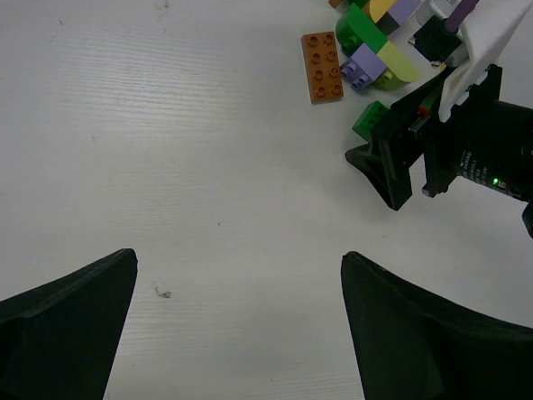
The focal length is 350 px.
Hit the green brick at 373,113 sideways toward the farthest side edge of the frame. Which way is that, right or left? left
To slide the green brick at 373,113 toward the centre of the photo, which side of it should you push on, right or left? right
